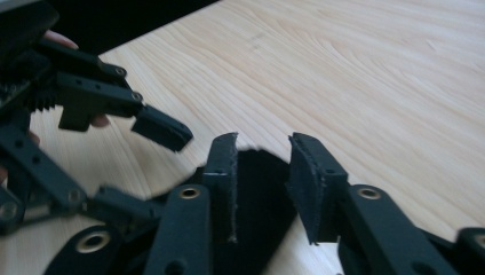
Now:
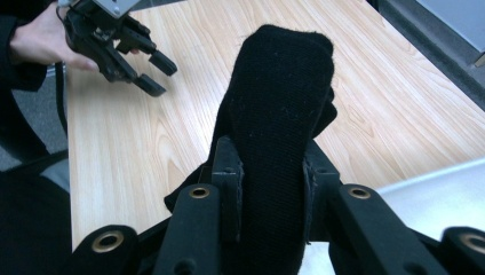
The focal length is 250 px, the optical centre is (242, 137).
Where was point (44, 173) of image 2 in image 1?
out of view
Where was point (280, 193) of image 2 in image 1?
moved
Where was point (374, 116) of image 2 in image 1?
out of view
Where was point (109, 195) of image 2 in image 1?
out of view
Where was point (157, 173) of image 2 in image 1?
out of view
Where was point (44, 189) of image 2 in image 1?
out of view
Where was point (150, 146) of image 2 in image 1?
hidden
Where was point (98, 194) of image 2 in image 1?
out of view
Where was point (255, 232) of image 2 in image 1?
moved
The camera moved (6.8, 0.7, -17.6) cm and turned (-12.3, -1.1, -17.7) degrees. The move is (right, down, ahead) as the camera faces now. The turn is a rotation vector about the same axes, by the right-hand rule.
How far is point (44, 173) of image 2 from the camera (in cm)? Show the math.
Same point in image 1: out of view, so can't triangulate
Estimated depth ≈ 44.0 cm
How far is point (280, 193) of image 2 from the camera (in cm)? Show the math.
Same point in image 1: it moved, so can't triangulate
Estimated depth ≈ 8.1 cm
